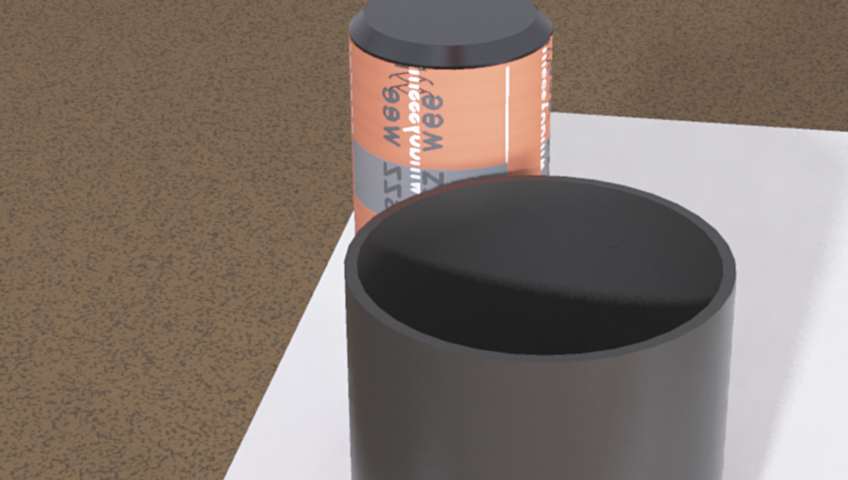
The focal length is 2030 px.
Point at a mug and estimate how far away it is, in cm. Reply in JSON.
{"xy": [544, 300], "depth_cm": 52.2}
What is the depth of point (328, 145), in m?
1.496
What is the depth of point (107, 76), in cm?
161.5
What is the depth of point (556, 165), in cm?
75.2
